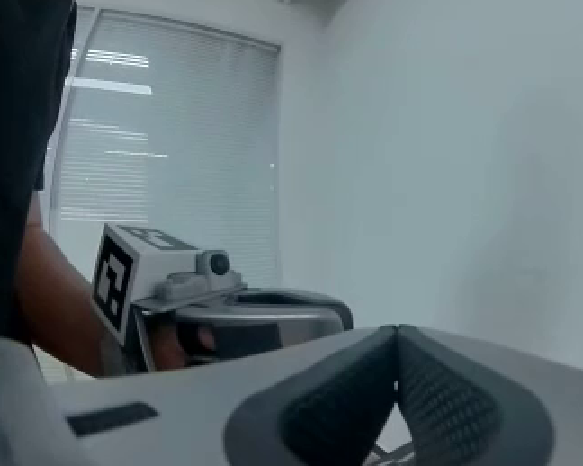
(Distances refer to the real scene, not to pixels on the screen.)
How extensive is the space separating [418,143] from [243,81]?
1086mm

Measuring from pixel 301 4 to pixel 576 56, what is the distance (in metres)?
1.749

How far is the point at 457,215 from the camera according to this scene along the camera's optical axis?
0.718m

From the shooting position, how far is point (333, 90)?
144.3 cm

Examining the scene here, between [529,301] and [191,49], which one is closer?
[529,301]

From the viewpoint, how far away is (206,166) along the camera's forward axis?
1.427 m

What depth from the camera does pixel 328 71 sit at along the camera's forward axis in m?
1.505

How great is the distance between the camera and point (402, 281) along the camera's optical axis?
99.2 centimetres

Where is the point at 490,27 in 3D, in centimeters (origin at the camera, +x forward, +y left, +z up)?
(51.4, -54.6, 62.1)

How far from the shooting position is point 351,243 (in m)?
1.329

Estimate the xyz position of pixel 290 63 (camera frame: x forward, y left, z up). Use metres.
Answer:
(1.509, 0.065, 1.011)

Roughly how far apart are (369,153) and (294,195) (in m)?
0.538

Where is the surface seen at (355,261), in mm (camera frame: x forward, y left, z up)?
(1308, -301, -145)

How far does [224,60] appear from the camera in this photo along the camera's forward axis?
141.9 cm

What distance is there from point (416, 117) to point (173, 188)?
1.174m

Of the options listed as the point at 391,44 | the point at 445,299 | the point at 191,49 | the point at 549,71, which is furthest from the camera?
the point at 191,49

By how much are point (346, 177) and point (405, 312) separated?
2.360 feet

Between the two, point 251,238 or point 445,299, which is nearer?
point 445,299

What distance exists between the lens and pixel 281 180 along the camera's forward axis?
5.010 ft

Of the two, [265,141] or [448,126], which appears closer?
[448,126]

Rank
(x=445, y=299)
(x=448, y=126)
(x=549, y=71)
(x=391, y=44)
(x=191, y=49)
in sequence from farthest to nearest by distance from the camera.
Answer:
(x=191, y=49)
(x=391, y=44)
(x=445, y=299)
(x=448, y=126)
(x=549, y=71)

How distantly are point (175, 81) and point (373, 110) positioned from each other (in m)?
1.055

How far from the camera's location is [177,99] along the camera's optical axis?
4.492 feet
